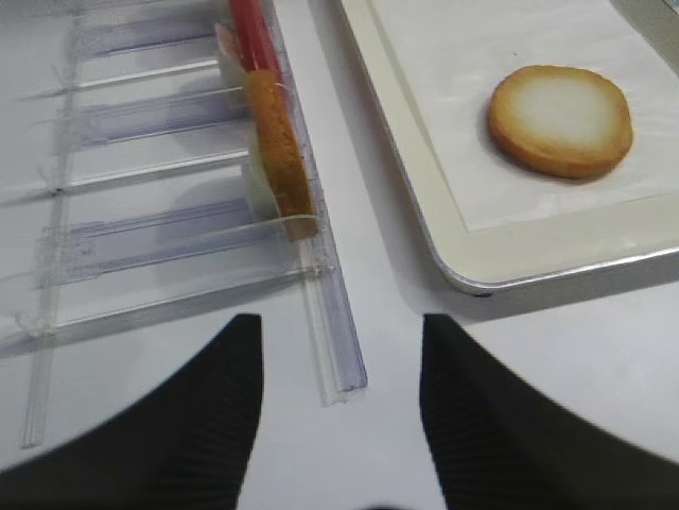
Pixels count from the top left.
Operator: Which is closest to the camera between pixel column 323, row 231 and pixel column 469, row 490?
Robot: pixel column 469, row 490
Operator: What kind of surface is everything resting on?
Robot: A plain, pale grey-white surface
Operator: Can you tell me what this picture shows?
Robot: A gripper's two dark fingers reach over a pale surface with a clear plastic rack holding a few items and a tray with a round, golden-edged bun-like item on it.
Operator: camera to pixel column 16, row 338 distance pls
Answer in centimeters.
Robot: 30.4
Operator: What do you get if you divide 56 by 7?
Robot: Dividing 56 by 7 gives 8.
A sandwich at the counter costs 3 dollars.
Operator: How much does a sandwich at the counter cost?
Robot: A sandwich costs 3 dollars.
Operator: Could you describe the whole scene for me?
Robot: On the left is a clear plastic rack with several slots, holding a red item, a brown item and some pale pieces along one side. On the right, a shallow tray lined with white paper holds a round item with a browned edge and a paler top. Two dark gripper fingers, out of focus, come up from the bottom of the view.
Operator: Camera-to-tray at column 551, row 228 range, in centimeters?
Robot: 32.9
